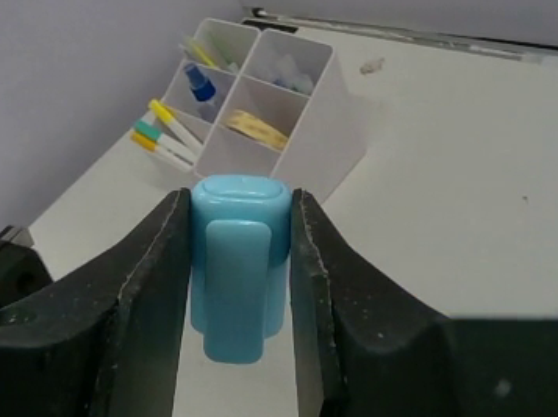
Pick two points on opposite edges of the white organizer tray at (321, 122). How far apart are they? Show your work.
Real size ≈ 21.4 cm
Edges: (165, 95), (361, 124)
Size in the image = √((361 − 165)² + (124 − 95)²) = 198 px
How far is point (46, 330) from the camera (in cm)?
6.8
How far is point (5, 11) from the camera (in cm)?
71.7
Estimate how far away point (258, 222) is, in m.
0.133
